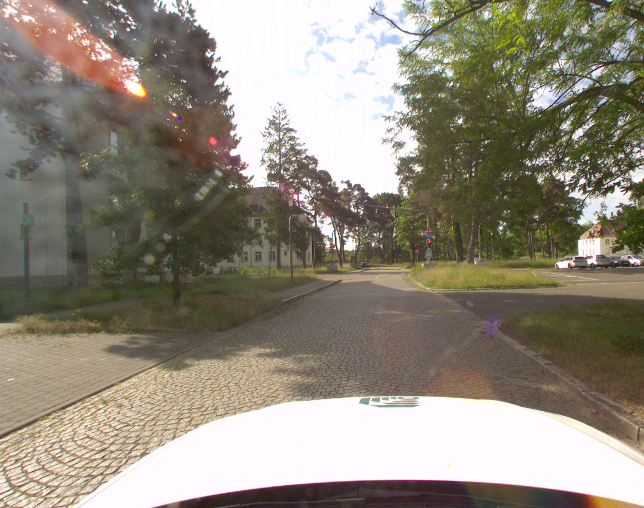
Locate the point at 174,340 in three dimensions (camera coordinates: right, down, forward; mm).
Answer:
(-3083, 1868, 8671)

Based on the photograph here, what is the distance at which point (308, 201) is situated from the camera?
54.3 m

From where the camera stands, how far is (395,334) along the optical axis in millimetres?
7364

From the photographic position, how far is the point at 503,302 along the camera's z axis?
452 inches

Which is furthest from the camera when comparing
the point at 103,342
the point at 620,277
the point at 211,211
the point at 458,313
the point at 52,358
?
the point at 620,277

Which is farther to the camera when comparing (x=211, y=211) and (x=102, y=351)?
(x=211, y=211)

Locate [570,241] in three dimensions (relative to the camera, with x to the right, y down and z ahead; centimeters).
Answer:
(612, -31, 811)

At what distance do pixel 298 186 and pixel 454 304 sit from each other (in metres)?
48.4

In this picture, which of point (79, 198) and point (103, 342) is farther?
point (79, 198)

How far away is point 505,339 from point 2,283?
94.1 ft

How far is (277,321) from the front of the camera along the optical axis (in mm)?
10351

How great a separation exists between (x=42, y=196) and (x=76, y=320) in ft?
58.5

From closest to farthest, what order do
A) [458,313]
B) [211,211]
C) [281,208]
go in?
[458,313]
[211,211]
[281,208]

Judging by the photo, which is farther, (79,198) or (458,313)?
(79,198)

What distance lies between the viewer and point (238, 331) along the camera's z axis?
9.22 m

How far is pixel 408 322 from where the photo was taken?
8847mm

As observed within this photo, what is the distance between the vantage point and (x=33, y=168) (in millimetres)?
25023

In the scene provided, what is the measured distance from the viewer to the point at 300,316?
1085 centimetres

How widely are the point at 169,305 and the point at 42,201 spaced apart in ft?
55.3

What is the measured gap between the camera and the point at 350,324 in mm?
8739

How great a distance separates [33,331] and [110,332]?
1.85m

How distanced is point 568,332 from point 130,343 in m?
8.51

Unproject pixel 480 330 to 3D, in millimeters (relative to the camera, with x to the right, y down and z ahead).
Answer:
(3460, 1639, 7477)
